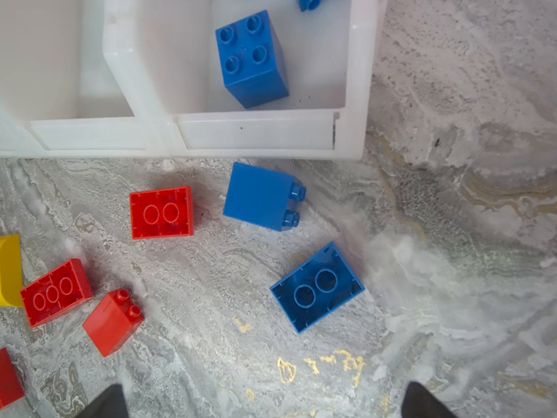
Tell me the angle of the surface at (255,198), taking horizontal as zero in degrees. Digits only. 1
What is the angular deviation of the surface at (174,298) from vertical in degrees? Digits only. 90
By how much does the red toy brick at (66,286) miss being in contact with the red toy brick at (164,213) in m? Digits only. 0.055
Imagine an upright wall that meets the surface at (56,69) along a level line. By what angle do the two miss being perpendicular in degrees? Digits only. 83
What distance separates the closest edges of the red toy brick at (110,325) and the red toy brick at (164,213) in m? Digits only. 0.047
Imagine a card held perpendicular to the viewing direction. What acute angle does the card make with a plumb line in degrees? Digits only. 76
